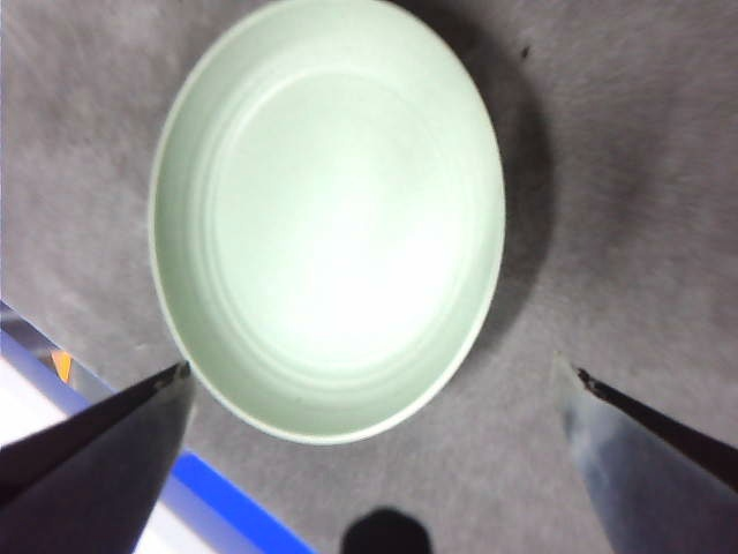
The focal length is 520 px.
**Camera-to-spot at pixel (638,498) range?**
0.100 m

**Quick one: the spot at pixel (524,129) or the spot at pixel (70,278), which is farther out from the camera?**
The spot at pixel (70,278)

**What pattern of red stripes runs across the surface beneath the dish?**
There are no red stripes; that surface is a mottled grey.

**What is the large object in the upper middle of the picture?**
It is a pale green plate with a raised rim.

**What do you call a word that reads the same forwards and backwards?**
A palindrome

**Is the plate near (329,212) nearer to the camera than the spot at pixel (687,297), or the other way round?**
The spot at pixel (687,297)

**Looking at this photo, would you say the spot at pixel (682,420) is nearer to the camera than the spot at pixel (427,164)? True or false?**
True

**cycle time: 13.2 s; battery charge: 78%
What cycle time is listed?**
The listed cycle time is 13.2 s.

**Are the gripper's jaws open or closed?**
They are open.

